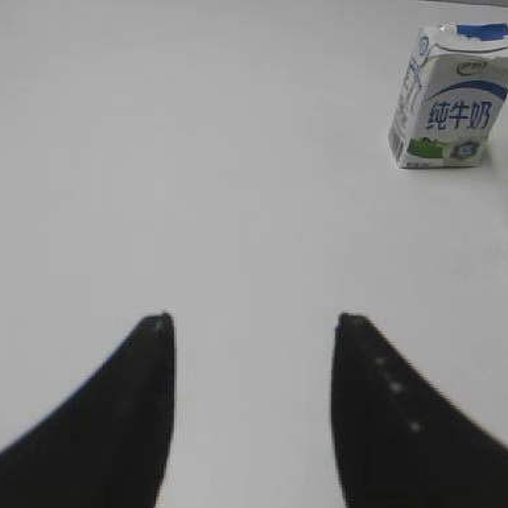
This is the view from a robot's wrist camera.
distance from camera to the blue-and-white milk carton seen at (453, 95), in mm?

468mm

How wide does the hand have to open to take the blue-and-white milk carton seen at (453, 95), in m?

0.074m

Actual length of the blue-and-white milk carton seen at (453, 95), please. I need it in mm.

115mm

